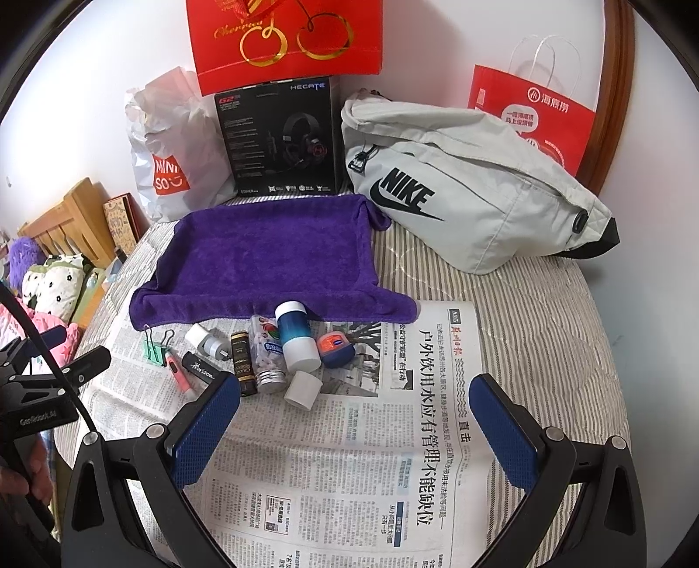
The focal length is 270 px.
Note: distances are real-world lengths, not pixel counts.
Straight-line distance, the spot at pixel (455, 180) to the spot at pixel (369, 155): 0.167 m.
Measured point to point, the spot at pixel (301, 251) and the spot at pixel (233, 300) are 0.130 m apart.
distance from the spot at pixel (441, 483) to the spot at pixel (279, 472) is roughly 0.148 m
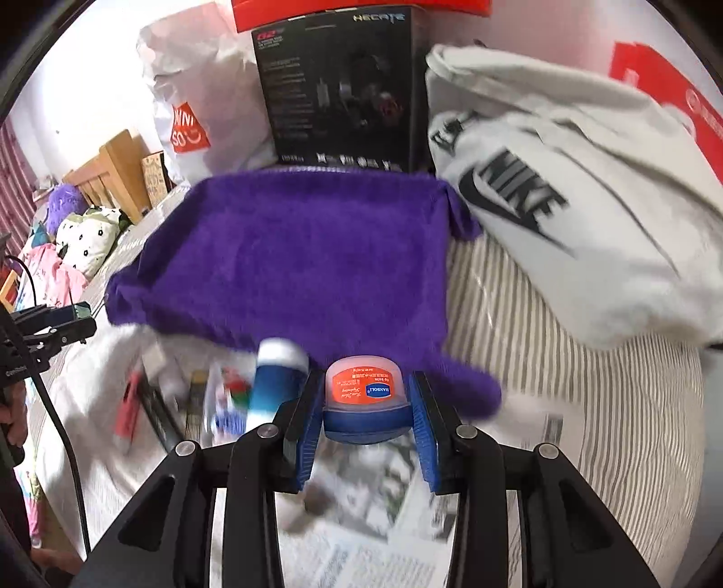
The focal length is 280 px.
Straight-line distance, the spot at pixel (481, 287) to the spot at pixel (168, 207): 0.482 m.
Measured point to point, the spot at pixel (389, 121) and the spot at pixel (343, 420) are 0.316 m apart.
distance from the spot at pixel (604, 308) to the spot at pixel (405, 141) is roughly 0.275 m
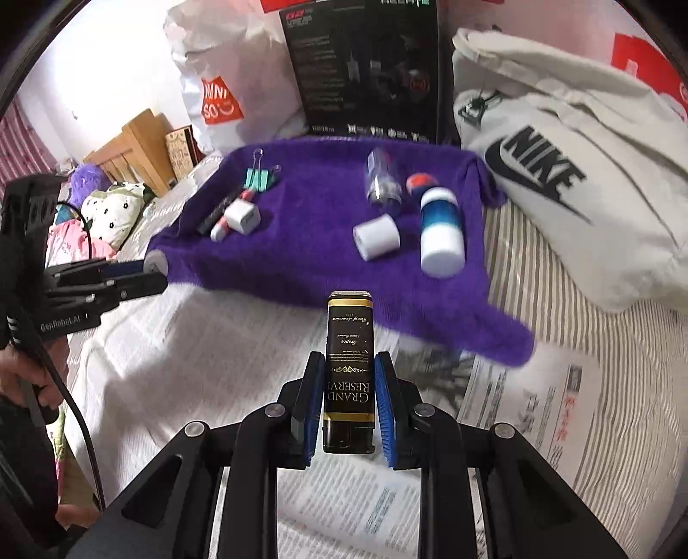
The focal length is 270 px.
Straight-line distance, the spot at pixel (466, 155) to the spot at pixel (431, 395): 0.240 m.
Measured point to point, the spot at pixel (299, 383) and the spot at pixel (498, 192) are 0.277 m apart.
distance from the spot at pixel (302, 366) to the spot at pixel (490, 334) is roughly 0.135 m
